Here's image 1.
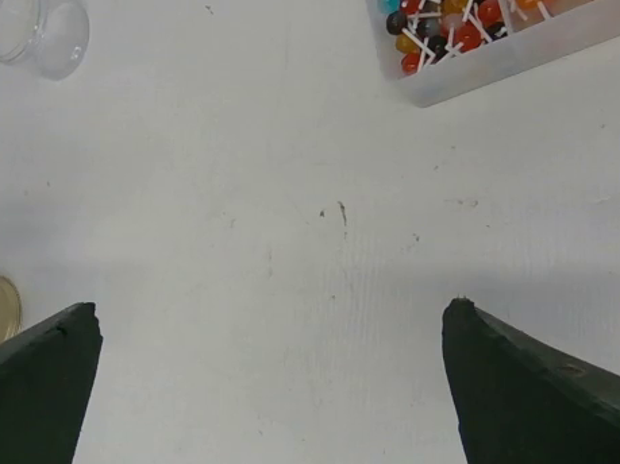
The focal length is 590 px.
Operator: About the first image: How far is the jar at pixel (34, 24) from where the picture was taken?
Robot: ~0.590 meters
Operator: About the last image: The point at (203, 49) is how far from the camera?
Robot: ~0.486 meters
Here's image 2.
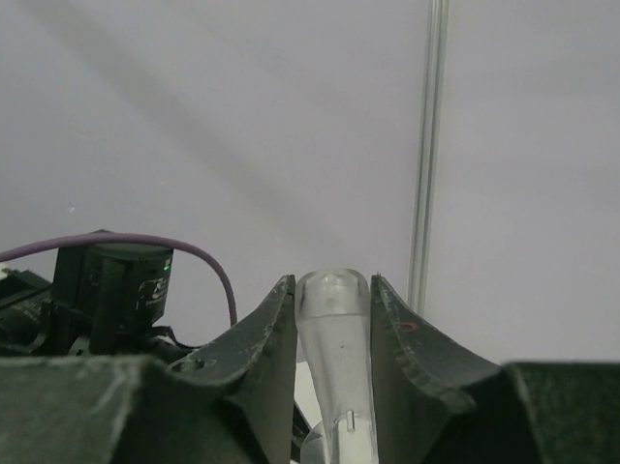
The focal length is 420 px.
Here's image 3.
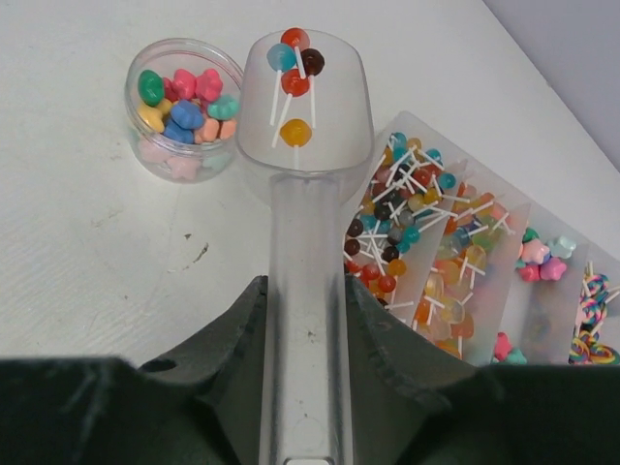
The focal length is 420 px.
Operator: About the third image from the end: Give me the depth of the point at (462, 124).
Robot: ~0.382 meters
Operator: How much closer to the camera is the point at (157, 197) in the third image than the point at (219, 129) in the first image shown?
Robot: 0.161 meters
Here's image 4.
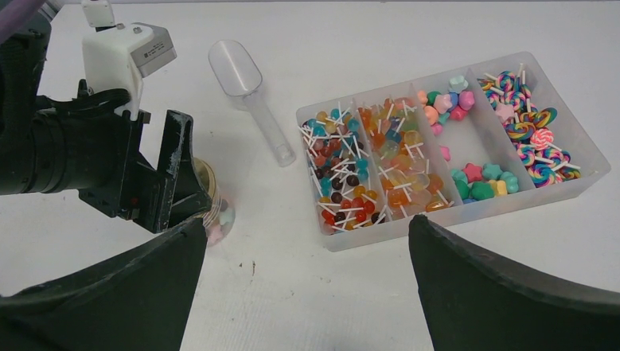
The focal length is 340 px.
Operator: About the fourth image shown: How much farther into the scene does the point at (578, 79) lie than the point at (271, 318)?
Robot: ~0.076 meters
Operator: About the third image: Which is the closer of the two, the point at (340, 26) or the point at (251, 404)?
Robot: the point at (251, 404)
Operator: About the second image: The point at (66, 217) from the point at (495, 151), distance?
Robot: ~0.729 meters
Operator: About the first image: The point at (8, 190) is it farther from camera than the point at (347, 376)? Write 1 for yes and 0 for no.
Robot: 1
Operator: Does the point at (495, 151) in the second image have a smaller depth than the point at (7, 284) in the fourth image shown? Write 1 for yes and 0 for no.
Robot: 0
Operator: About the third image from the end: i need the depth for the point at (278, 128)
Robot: ~0.763 meters
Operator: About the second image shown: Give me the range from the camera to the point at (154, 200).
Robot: ~0.715 meters
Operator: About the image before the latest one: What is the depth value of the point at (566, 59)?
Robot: ~0.493 meters
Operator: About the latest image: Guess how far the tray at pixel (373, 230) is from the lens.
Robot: ~0.350 meters
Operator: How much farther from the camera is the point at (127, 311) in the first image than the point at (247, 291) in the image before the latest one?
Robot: 0.373 meters
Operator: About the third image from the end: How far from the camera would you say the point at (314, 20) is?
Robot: ~0.748 meters
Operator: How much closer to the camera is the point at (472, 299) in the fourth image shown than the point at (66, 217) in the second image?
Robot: 0.588 meters
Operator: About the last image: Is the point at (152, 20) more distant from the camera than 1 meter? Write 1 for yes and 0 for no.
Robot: 0
